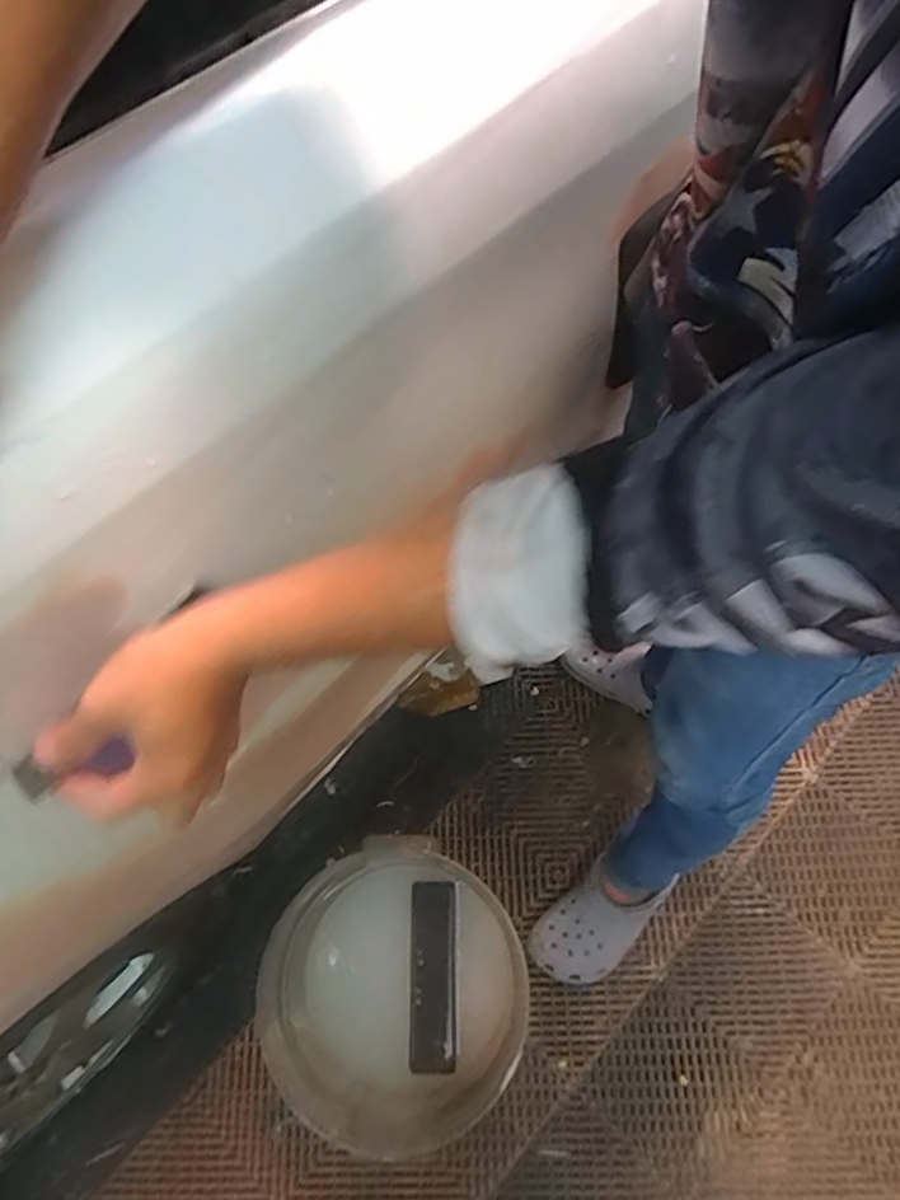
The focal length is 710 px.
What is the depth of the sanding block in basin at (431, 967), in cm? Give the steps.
Endpoints: (433, 880), (433, 1075)
Real size ≈ 26.3 cm
Size in pixels = 1075 - 880 = 195 px
Distance = focal length × real size / size in pixels = 710 × 26.3 / 195 = 95.8 cm
